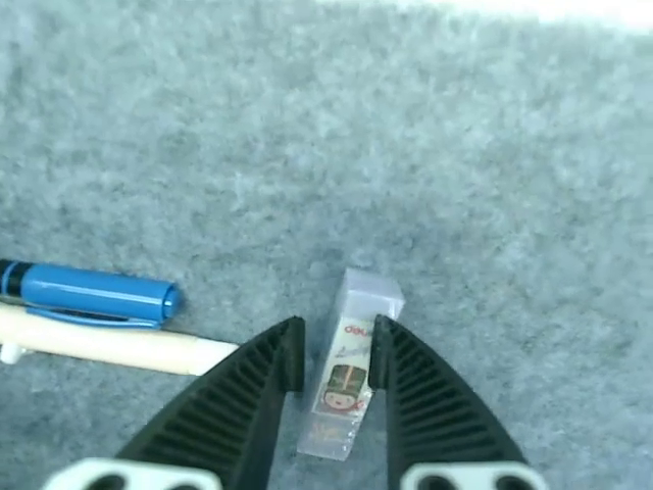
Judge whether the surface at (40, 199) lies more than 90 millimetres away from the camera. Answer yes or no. Yes
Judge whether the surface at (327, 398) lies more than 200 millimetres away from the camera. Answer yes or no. No
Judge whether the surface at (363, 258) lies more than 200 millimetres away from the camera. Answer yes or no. No
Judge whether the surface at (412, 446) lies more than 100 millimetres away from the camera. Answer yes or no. No
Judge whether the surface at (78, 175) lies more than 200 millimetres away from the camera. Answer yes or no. No
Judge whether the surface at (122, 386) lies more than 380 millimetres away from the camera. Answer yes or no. No
